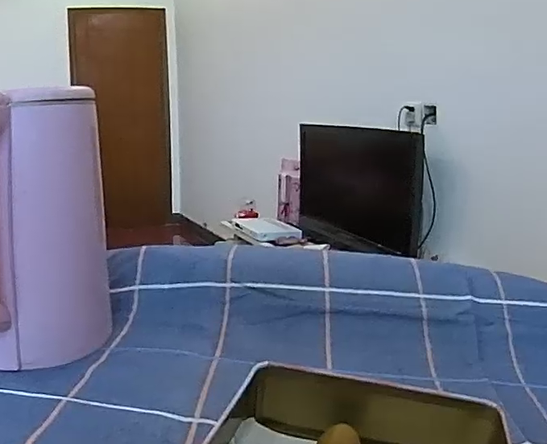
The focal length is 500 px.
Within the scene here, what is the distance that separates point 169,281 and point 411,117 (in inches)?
62.28

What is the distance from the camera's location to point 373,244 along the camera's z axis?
1880 millimetres

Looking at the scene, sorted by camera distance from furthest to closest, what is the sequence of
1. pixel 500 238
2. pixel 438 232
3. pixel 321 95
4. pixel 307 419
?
1. pixel 321 95
2. pixel 438 232
3. pixel 500 238
4. pixel 307 419

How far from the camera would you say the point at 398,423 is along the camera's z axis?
0.265 m

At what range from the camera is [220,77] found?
3522 millimetres

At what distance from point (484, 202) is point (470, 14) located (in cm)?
63.8

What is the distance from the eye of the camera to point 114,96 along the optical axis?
4.153 m

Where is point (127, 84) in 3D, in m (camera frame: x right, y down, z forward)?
(-1.228, -1.274, 4.195)

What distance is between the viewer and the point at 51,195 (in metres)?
0.324

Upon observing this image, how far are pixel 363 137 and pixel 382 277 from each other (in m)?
1.509

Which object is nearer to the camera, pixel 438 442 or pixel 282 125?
pixel 438 442

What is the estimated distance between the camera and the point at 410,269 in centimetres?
46.1

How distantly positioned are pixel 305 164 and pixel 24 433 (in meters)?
2.076

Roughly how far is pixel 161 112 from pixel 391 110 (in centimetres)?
288.3

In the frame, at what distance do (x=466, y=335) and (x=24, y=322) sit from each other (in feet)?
1.217

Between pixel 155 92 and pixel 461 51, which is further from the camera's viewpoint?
pixel 155 92

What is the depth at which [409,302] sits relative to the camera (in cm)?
43.2

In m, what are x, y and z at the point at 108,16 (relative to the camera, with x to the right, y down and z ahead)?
(-1.334, -1.913, 4.024)

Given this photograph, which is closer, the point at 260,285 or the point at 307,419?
the point at 307,419

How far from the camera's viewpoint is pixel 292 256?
0.467 metres

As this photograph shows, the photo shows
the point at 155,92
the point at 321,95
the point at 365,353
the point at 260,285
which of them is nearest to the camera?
the point at 365,353

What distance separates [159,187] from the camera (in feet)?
14.710

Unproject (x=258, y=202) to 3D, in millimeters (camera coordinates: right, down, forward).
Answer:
(-94, -123, 3129)
